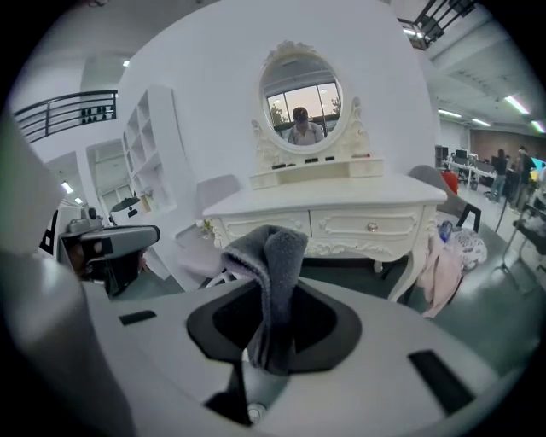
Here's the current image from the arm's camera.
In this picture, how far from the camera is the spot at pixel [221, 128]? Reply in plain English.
That's 770 mm.
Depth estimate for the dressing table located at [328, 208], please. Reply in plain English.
Roughly 392 mm from the viewpoint.
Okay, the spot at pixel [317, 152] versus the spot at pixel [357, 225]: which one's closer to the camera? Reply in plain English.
The spot at pixel [357, 225] is the nearer one.
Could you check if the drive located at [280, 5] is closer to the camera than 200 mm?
I'd need a view that shows the drive, and this one doesn't.
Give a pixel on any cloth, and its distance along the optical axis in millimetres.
[270, 277], 85 mm
